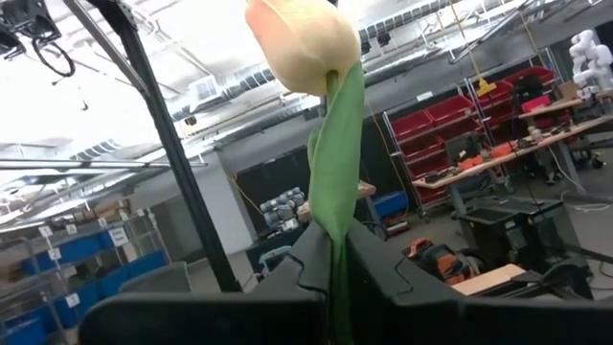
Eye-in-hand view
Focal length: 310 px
Q1. What distance is there between pixel (574, 185) and the peach tulip at (306, 43)? (in meters)
A1. ~4.29 m

Q2. what's the real distance pixel (304, 125) to pixel (397, 36)
(in meters)
A2. ~2.02 m

Q3. the peach tulip at (306, 43) or pixel (574, 185) nearer to camera
A3. The peach tulip at (306, 43)

Q4. Work out which of pixel (304, 125) and pixel (112, 269) is closer to the camera.
A4. Pixel (112, 269)

Q5. What's the camera's distance to pixel (397, 36)? (in meters)
A5. ~4.84 m

Q6. Which is the closer of the two, pixel (412, 197) or pixel (188, 291)?
A6. Pixel (188, 291)

Q7. Estimate depth: pixel (563, 121). (in meters)
A7. ~3.36 m

